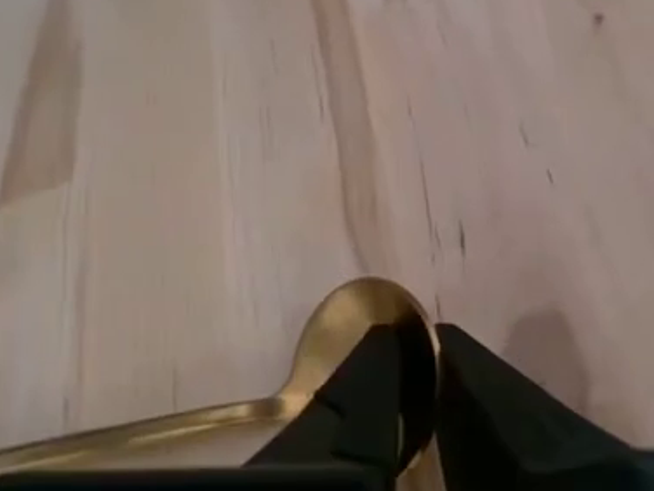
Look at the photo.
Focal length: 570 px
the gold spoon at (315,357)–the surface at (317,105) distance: 6.7 cm.
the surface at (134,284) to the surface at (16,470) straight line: 5.4 cm.
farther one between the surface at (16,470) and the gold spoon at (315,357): The surface at (16,470).
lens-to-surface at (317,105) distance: 14.9 cm.
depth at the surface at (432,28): 14.3 cm.
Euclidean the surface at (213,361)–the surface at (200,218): 3.9 cm.
